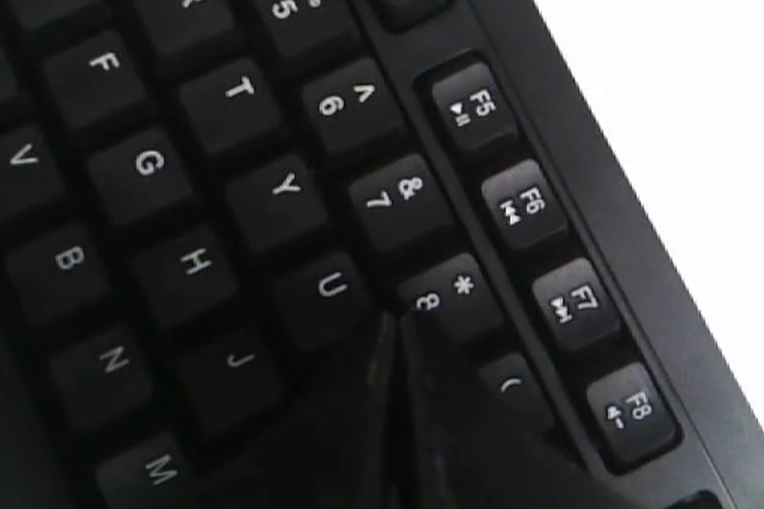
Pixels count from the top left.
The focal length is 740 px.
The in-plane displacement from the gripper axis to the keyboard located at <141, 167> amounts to 4 cm left and 3 cm up.
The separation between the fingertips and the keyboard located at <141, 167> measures 6 cm.
